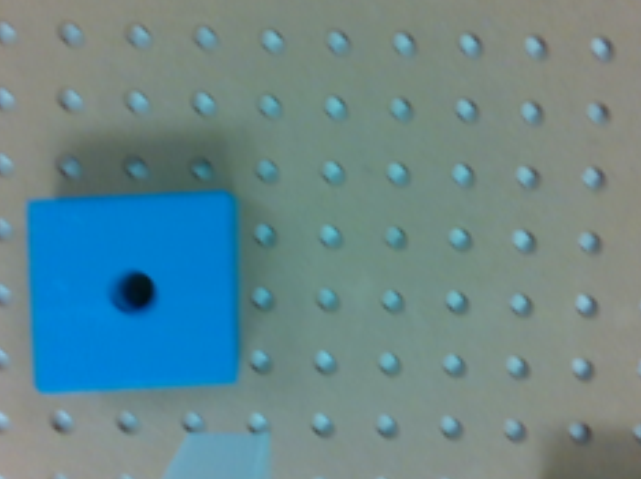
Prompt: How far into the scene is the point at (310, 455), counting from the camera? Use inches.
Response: About 13.1 inches.

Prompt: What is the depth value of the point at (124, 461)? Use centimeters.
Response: About 33.0 centimeters.

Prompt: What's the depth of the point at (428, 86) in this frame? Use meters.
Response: About 0.326 meters.

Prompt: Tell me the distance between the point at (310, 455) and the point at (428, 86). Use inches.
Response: About 6.0 inches.

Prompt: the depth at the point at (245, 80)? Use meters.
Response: About 0.324 meters.

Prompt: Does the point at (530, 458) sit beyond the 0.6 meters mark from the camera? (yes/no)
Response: No.

